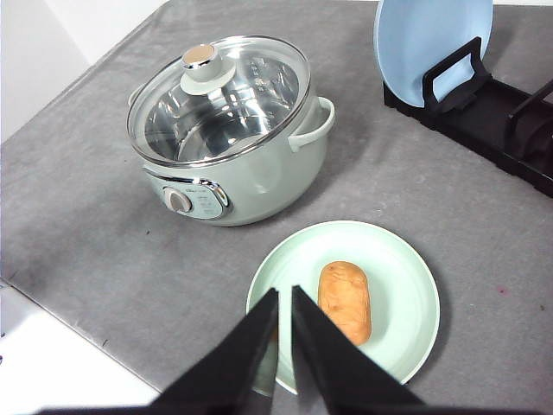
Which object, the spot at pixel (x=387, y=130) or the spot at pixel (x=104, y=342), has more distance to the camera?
The spot at pixel (x=387, y=130).
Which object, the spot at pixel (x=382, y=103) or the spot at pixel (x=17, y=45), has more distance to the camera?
The spot at pixel (x=17, y=45).
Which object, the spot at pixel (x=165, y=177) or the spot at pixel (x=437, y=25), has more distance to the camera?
The spot at pixel (x=437, y=25).
